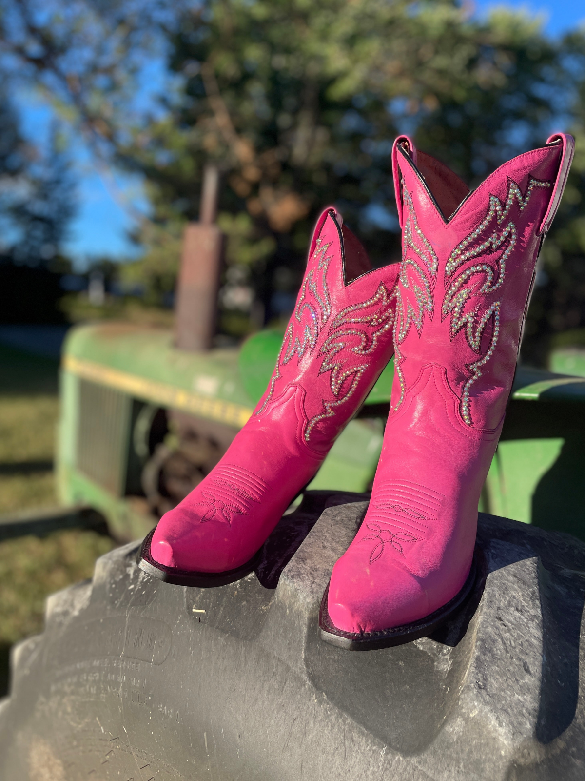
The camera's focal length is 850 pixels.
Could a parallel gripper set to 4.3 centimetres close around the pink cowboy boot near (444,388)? No.
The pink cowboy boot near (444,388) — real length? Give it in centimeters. 38.6
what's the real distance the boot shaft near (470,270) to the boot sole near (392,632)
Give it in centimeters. 27.4
